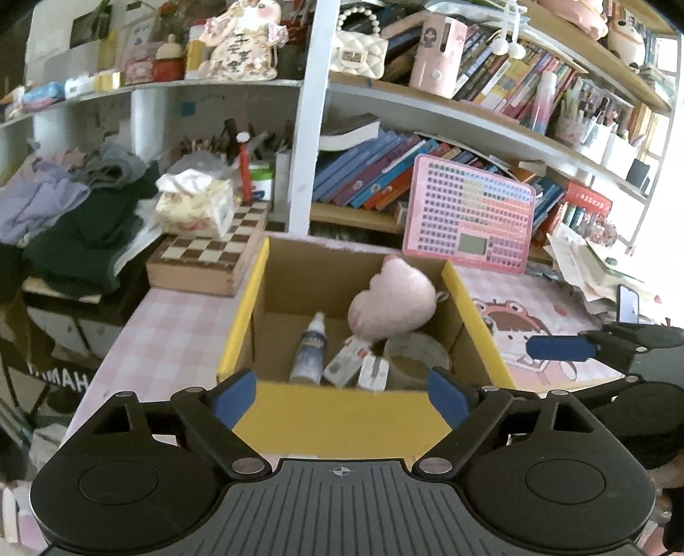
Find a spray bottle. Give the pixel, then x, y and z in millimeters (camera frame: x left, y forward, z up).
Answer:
[310,349], at (37, 355, -61)

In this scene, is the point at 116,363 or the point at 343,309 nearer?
the point at 116,363

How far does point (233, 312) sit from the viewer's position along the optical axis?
429 millimetres

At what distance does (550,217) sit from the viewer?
709 mm

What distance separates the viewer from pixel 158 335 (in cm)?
36.6

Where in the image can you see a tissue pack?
(195, 208)

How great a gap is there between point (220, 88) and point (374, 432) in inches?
35.21

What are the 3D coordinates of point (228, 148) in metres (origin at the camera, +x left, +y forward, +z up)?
(0.286, 0.705, 0.366)

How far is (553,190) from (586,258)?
201mm

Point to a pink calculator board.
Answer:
(470, 214)

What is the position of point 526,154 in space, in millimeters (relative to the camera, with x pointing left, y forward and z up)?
(-531, 752, 407)

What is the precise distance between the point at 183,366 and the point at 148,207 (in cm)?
33.9

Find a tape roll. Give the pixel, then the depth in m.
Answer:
(417, 355), 0.400 m

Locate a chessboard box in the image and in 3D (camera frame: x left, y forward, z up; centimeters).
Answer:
(205,257), at (20.3, 44.0, 5.6)

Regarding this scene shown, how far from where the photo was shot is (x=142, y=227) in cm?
46.4

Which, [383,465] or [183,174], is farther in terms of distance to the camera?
[183,174]

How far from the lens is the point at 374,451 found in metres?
0.28

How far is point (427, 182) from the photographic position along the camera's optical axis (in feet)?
2.01

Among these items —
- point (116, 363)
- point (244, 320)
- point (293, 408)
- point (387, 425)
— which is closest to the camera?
point (293, 408)

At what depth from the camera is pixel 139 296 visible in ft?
1.37

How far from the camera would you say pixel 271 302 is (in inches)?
16.89

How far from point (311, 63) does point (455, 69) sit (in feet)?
0.86

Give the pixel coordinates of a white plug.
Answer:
(373,372)
